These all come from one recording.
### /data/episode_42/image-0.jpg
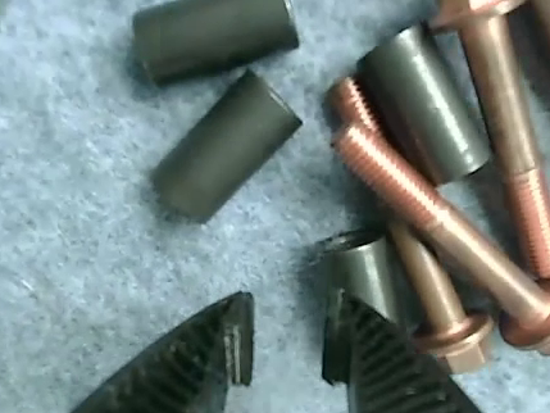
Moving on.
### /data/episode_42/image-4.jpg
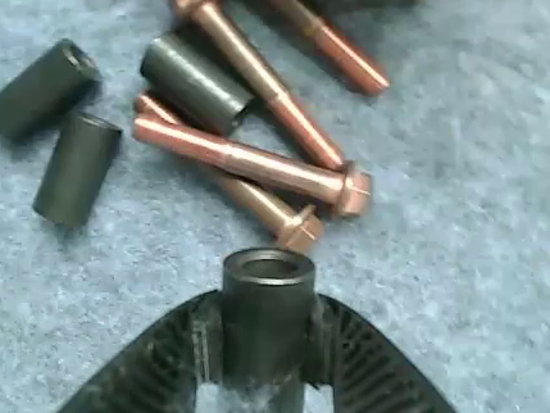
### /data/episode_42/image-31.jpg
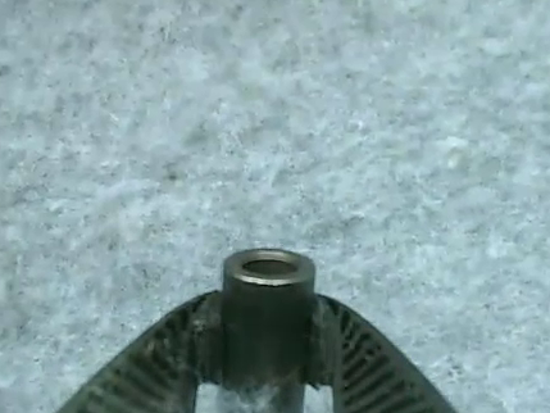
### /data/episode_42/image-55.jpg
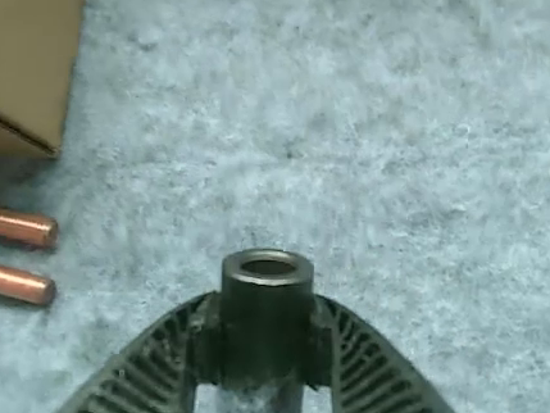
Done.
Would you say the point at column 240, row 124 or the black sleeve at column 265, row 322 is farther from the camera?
point at column 240, row 124

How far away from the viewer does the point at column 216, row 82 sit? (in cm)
20.8

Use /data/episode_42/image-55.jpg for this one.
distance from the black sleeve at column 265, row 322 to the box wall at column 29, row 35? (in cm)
14.1

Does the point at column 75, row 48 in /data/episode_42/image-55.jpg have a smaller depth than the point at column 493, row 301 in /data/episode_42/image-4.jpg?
nope

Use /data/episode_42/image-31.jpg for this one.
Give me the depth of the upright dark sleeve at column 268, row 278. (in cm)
10.7

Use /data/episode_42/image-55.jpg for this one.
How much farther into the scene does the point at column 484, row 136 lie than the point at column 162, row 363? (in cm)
8.0

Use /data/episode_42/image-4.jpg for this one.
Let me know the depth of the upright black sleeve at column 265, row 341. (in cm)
10.9

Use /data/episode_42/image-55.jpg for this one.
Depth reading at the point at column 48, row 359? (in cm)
19.6

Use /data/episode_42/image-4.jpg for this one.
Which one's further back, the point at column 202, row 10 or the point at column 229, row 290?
point at column 202, row 10

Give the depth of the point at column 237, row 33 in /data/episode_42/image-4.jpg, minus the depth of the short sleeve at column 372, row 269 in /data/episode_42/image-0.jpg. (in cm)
4.3

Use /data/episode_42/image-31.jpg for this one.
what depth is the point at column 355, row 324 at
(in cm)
11.5

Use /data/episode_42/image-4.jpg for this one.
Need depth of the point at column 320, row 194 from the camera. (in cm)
17.5

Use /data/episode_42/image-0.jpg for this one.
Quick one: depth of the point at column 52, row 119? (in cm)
14.3

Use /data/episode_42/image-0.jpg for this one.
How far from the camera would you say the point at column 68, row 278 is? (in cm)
15.1

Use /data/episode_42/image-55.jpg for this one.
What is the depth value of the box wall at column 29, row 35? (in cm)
19.5

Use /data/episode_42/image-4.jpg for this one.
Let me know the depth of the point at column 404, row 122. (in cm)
18.3

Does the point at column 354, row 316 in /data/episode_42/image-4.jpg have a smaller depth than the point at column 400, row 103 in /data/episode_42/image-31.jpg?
yep

